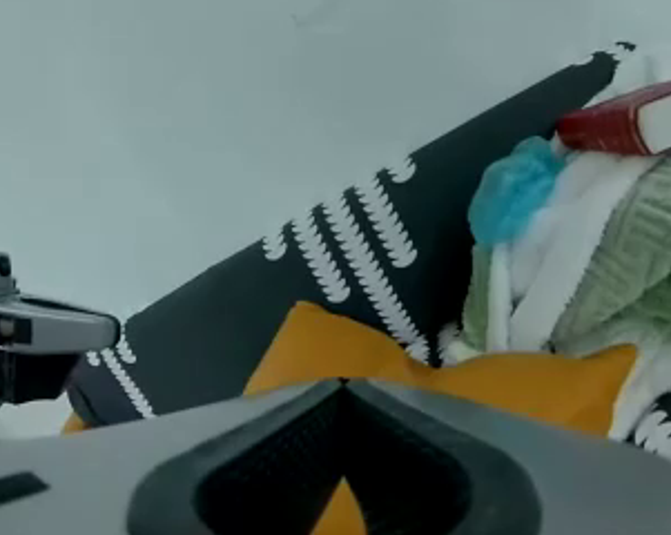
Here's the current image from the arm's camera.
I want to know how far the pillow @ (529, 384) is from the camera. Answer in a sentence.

It's roughly 288mm from the lens.

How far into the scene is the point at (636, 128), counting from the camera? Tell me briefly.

Approximately 224mm.

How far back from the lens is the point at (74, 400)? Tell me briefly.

670mm, roughly.

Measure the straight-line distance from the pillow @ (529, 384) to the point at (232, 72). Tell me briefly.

approx 584mm

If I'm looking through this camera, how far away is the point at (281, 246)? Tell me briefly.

583mm or so.

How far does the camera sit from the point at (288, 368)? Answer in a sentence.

The camera is 460mm from the point at (288, 368).

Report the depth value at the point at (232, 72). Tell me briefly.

About 478mm from the camera.

